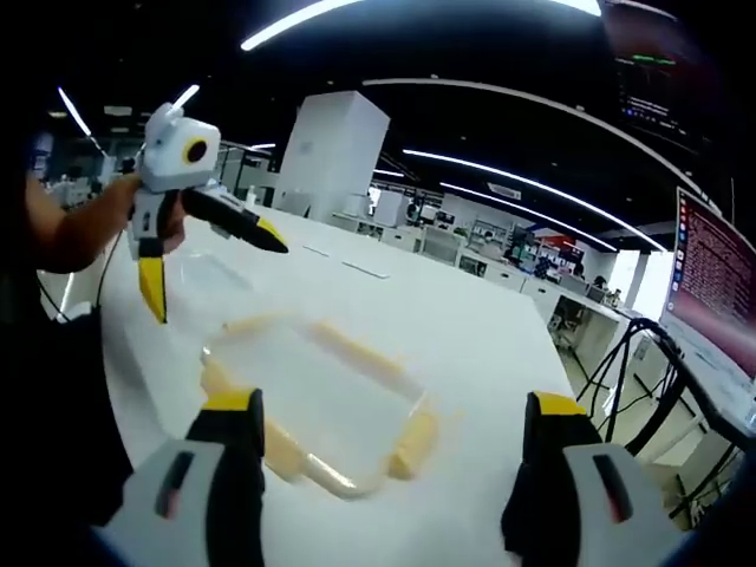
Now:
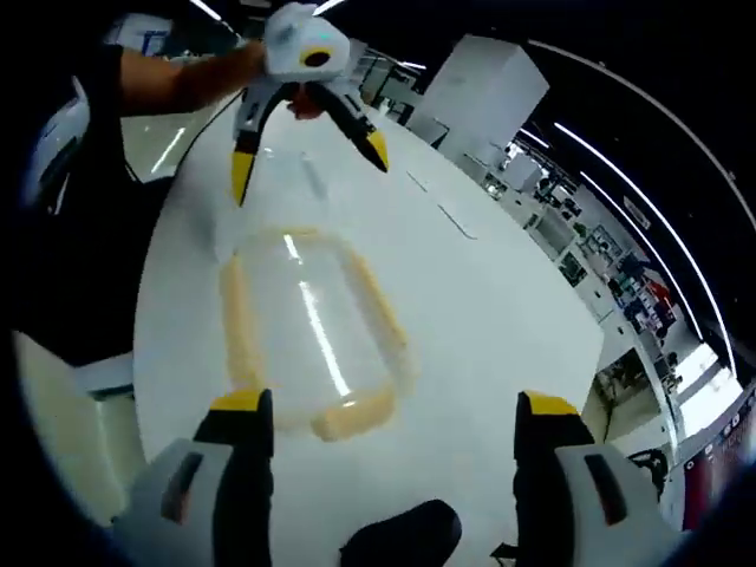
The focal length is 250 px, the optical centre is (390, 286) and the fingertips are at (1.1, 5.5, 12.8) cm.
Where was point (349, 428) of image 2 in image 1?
[418, 459]
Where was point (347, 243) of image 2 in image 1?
[298, 316]
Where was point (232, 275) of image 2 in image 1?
[217, 373]
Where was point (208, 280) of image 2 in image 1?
[190, 395]
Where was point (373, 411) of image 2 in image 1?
[427, 435]
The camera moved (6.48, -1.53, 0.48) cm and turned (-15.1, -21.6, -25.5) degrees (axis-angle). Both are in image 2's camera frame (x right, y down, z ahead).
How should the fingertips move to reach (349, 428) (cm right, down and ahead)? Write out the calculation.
In image 1: (418, 459)
Lens distortion: large, but it mostly cancels out here
Without the rotation = (418, 459) rotated by (15.1, 21.6, 25.5) degrees = (447, 398)
Shift in x = 447 - 349 = 98 px
Pixels from centre = 447 - 390 = 57 px
Depth = (focal length · move right - pixels from centre · move ahead) / shift = (250 · 6.48 - 57 · 0.48) / 98 = (1620 - 27.36) / 98 = 1592.64 / 98 = 16.3 cm
Right of the camera ≈ -3.0 cm
Down from the camera ≈ 10.6 cm
From the fingertips = (right, down, depth) - fingertips = (-3.0, 10.6, 16.3) - (1.1, 5.5, 12.8) = (-4.1, 5.1, 3.5) cm
Between the fingers? no
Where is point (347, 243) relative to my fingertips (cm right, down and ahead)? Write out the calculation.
In image 1: (298, 316)
Lens distortion: too large to triangulate
Estimated depth ≈ 32.0 cm
Right of the camera = (x - centre x) · depth / focal length = (347 - 390) · 32.0 / 250 = -5.5 cm
Down from the camera = (y - centre y) · depth / focal length = (243 - 286) · 32.0 / 250 = -5.5 cm
From the fingertips = (right, down, depth) - fingertips = (-5.5, -5.5, 32.0) - (1.1, 5.5, 12.8) = (-6.6, -11.0, 19.2) cm
Between the fingers? no
